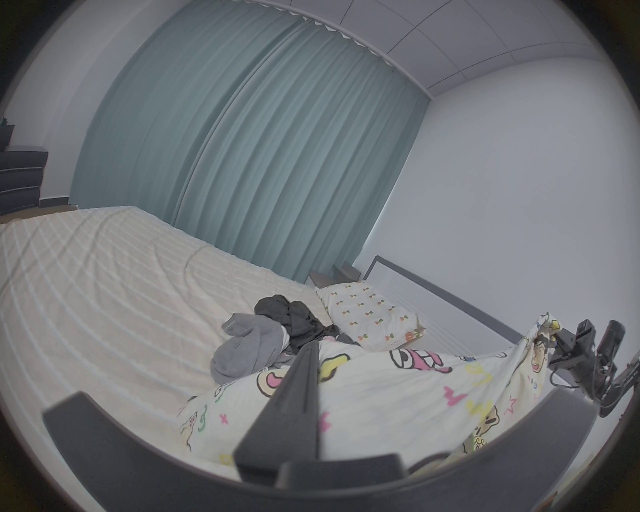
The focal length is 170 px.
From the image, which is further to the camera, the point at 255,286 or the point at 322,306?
the point at 322,306

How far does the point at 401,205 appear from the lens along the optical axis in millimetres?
1373

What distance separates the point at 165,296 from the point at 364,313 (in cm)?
92.7

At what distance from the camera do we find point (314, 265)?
5.603 ft

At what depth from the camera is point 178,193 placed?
115.4 cm

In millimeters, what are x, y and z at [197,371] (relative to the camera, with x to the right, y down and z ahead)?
(-301, 289, 323)

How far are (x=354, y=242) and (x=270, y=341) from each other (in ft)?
4.594

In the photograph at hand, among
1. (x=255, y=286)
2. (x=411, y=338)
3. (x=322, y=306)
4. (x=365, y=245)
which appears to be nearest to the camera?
(x=411, y=338)

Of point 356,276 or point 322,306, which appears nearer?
point 322,306

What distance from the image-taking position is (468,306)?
0.584 meters

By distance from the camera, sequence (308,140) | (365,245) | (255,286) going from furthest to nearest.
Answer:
(365,245) → (308,140) → (255,286)

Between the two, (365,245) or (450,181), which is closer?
(450,181)

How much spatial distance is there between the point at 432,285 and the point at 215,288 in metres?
1.064

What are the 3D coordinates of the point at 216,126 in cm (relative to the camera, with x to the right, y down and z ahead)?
(-84.0, -106.2, 107.9)

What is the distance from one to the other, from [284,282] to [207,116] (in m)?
1.519

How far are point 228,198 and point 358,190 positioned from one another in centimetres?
115.7

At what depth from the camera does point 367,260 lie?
152.3 centimetres

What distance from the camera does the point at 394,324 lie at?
2.508ft

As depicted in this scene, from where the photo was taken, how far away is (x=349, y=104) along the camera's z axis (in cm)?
127.8

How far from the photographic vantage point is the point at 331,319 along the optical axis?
0.950 metres

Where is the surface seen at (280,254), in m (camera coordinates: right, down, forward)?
(-0.340, -0.008, 1.526)

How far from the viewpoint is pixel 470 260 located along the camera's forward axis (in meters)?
0.668

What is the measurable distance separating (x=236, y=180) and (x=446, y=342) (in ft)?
5.610
